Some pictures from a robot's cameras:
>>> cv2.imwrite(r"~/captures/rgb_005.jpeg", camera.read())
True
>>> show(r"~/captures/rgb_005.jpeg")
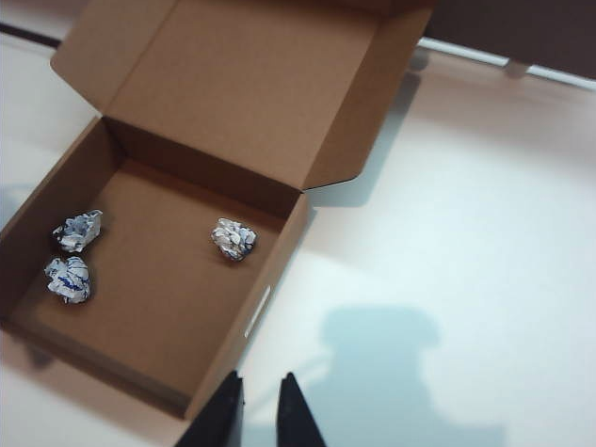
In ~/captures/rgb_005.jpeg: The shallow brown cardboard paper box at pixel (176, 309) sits 369 mm from the camera.
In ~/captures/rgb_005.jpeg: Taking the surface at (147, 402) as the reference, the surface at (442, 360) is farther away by 46 mm.
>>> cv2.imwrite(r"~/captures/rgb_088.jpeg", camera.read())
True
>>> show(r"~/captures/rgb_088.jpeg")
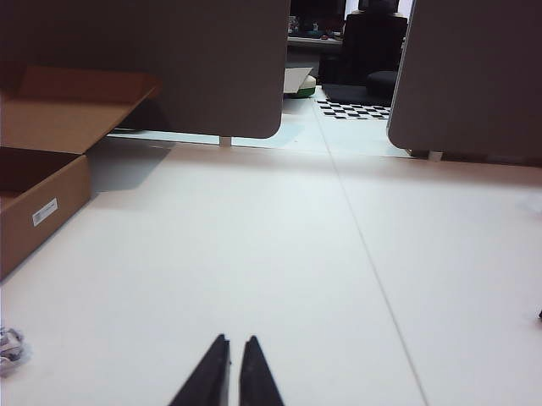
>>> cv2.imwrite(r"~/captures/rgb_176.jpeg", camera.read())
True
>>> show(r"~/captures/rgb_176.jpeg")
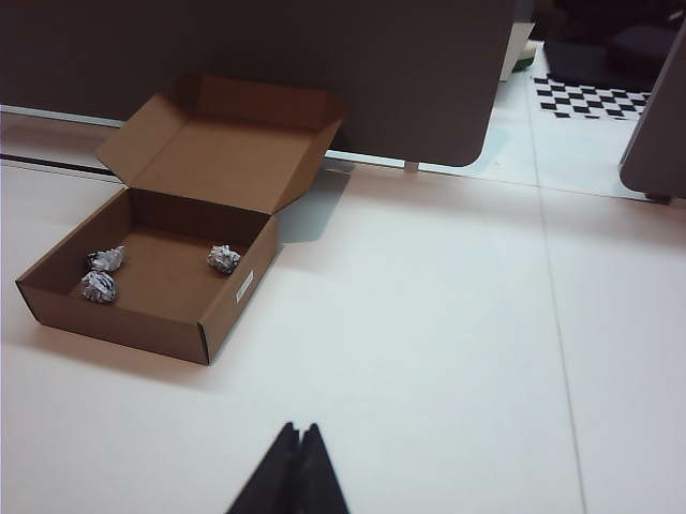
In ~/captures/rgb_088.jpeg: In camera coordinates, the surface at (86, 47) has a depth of 638 mm.
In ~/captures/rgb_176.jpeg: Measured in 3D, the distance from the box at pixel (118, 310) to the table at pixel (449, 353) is 335 mm.
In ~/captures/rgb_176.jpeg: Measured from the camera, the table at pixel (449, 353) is 517 mm away.
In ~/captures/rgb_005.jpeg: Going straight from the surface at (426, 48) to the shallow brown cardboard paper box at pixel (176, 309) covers 385 mm.
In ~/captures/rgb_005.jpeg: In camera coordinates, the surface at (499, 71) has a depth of 465 mm.
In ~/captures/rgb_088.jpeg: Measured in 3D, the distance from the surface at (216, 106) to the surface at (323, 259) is 385 mm.
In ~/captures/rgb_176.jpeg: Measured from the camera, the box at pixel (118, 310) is 468 mm away.
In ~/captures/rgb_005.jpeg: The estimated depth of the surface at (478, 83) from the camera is 459 mm.
